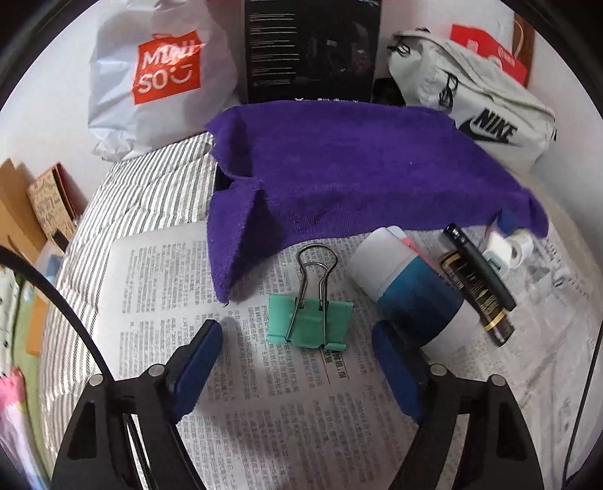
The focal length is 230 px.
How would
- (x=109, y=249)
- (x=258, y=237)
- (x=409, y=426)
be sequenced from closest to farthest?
1. (x=409, y=426)
2. (x=258, y=237)
3. (x=109, y=249)

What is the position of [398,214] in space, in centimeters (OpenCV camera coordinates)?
(7.0, -3.3, 14.8)

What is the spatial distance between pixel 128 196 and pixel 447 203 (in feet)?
0.994

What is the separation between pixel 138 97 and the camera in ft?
0.568

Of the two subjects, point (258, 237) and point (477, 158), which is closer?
point (258, 237)

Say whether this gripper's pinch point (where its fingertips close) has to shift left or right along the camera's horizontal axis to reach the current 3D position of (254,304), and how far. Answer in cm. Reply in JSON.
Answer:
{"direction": "left", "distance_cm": 2.4}

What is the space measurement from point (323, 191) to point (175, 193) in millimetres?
147

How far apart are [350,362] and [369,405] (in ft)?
0.082

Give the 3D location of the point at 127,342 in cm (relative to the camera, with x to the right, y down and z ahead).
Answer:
(-10.3, 4.9, 10.6)

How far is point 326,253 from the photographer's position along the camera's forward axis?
14.9 centimetres

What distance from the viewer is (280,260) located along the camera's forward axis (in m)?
0.146

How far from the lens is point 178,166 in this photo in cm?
22.4

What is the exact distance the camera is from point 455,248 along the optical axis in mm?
154

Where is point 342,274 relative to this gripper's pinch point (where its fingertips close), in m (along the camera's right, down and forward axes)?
(0.027, -0.027, 0.010)

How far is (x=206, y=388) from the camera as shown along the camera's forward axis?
98 millimetres

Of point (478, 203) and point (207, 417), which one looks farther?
point (478, 203)

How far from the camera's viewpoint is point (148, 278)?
0.435 feet

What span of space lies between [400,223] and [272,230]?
0.092 m

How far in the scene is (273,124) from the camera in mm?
249

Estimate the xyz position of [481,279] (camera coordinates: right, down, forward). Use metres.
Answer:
(0.126, 0.012, 0.122)

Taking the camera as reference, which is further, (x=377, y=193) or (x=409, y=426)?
(x=377, y=193)

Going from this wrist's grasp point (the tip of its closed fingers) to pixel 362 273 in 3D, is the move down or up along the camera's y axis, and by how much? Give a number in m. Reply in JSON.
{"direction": "up", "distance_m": 0.029}

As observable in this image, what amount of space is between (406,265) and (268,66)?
0.332 metres

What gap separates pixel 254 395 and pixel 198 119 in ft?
1.037

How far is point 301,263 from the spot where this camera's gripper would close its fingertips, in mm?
36

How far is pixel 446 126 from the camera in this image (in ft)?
0.844

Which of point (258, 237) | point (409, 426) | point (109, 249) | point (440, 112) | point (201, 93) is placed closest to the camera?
point (409, 426)
